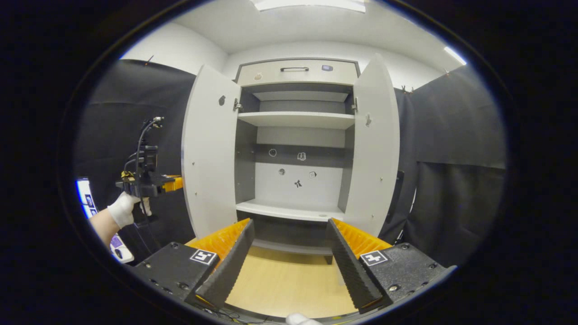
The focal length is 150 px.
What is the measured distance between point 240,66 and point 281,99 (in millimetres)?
336

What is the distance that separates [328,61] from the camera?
1.467ft

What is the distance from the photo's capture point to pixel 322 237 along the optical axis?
27.08 inches

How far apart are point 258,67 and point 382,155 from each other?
62.2 cm

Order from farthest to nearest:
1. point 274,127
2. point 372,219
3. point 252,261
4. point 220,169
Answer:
point 274,127 → point 252,261 → point 220,169 → point 372,219

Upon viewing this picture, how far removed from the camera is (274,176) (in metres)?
0.856

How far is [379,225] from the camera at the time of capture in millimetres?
243

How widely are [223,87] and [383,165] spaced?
22.09 inches

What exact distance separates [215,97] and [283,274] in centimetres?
87.5

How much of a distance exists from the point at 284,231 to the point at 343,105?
34.69 inches

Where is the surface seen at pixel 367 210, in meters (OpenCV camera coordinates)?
(0.200, 0.129, 0.320)

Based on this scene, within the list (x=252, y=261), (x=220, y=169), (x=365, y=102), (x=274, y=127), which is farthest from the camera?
(x=274, y=127)

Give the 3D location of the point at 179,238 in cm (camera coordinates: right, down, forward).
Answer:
(-98.6, 72.8, 83.8)

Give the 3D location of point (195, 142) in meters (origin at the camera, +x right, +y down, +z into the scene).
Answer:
(-0.266, -0.074, 0.339)

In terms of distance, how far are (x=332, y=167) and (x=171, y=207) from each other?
1.240 meters

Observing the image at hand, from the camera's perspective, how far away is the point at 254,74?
49.2 centimetres

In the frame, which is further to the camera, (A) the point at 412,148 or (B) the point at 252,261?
(A) the point at 412,148

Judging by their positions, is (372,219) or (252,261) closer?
(372,219)

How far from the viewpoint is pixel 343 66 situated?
439 mm

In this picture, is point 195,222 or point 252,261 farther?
point 252,261

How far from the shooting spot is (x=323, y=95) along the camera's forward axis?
24.83 inches

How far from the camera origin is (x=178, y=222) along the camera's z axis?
0.839m

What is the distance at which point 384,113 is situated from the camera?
245 millimetres
